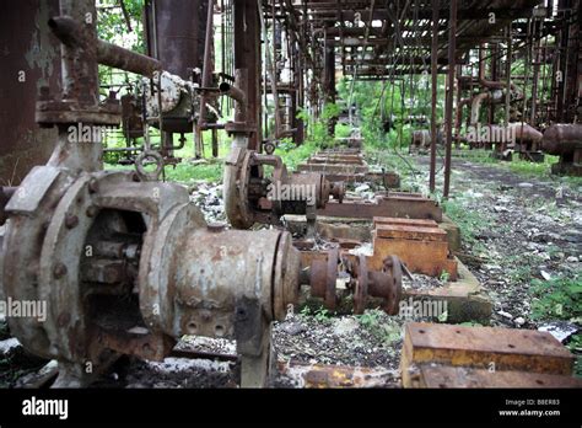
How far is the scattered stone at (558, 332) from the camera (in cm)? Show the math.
Edge pixels: (538, 330), (578, 328)
Physical size ≈ 24.9 cm
Size in the image = sqrt((578 - 538)^2 + (330 - 328)^2) = 40 px
Focal length ≈ 460 px
Depth = focal length * physical size / size in the image = 460 * 24.9 / 40 = 286.4 cm
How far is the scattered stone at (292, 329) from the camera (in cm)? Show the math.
Edge pixels: (282, 329), (306, 328)
Physical size ≈ 14.2 cm
Size in the image = sqrt((306 - 282)^2 + (329 - 328)^2) = 24 px
Depth = focal length * physical size / size in the image = 460 * 14.2 / 24 = 272.2 cm
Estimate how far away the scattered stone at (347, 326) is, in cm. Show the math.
Edge pixels: (334, 326), (358, 326)
Physical size ≈ 14.6 cm
Size in the image = 358 - 334 = 24 px
Depth = focal length * physical size / size in the image = 460 * 14.6 / 24 = 279.8 cm
